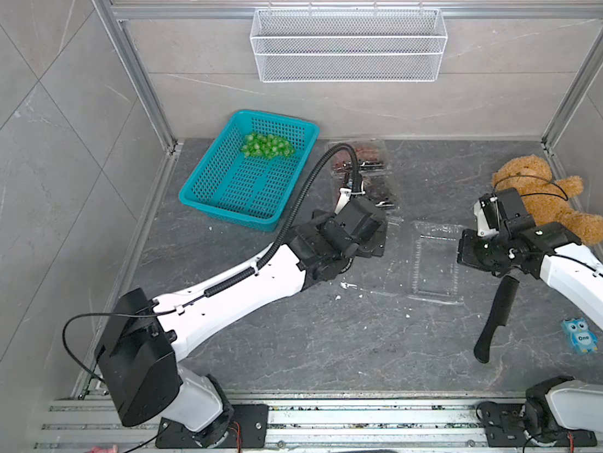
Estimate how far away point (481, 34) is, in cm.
99.8
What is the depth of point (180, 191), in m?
0.98
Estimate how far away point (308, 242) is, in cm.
55.6
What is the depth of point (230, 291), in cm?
47.2
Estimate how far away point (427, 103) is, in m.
1.16
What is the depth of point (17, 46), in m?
0.69
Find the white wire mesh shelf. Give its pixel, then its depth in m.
(283, 51), 0.955 m
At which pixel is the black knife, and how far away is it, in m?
(481, 351), 0.838 m
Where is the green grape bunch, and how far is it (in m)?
(264, 145), 1.155 m
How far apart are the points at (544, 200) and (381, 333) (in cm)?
51.4
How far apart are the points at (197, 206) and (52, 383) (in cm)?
43.3
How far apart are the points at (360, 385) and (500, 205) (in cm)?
45.7
